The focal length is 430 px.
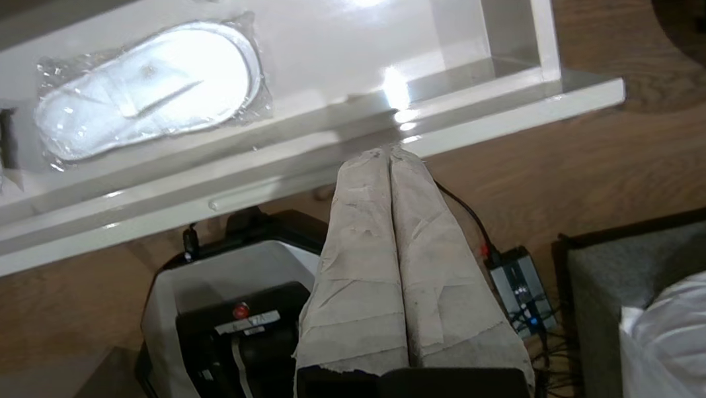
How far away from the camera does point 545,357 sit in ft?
3.477

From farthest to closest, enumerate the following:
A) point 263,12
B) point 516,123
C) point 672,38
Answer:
point 672,38 → point 263,12 → point 516,123

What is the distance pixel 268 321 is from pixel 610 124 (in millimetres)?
827

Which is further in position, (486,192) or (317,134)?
(486,192)

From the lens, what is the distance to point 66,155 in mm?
519

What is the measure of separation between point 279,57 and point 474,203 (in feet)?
2.058

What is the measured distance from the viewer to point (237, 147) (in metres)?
0.524

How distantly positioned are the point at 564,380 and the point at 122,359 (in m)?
1.160

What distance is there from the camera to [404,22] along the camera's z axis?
0.490 m

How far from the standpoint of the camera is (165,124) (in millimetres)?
502

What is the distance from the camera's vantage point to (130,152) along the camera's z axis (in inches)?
21.21

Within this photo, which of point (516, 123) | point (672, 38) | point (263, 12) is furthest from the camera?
point (672, 38)

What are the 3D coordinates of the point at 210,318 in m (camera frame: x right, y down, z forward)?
(-0.274, 0.230, 0.825)

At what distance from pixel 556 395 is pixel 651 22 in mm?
891

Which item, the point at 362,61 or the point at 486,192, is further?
the point at 486,192

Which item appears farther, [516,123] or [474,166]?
[474,166]

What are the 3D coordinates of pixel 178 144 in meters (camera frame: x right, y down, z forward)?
(-0.219, -0.069, 0.533)

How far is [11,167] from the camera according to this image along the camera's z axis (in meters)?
0.561

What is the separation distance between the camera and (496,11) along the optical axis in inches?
17.32

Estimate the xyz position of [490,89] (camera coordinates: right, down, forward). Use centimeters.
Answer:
(12.3, -9.7, 38.1)

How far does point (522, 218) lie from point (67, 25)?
91.8 centimetres

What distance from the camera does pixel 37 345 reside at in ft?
3.776

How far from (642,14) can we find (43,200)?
1.096 metres
